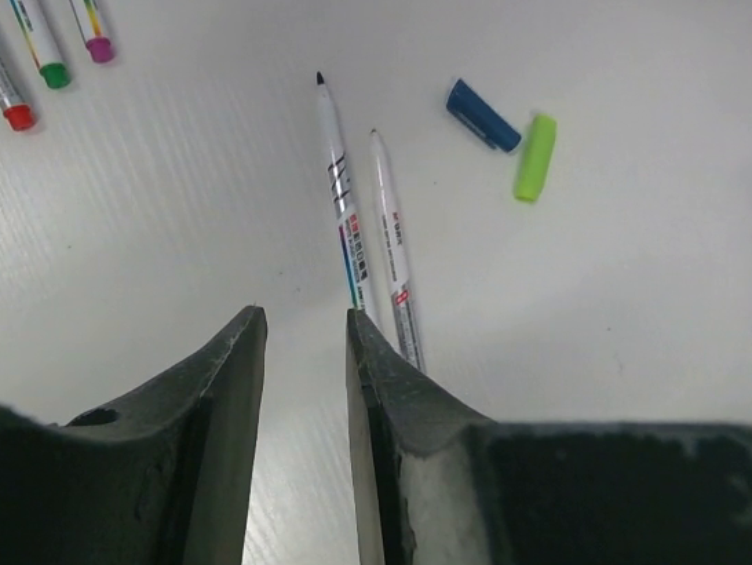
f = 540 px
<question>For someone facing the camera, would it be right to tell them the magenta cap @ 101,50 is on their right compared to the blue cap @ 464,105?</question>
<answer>yes</answer>
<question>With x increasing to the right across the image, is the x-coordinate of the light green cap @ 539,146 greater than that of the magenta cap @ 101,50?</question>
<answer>yes</answer>
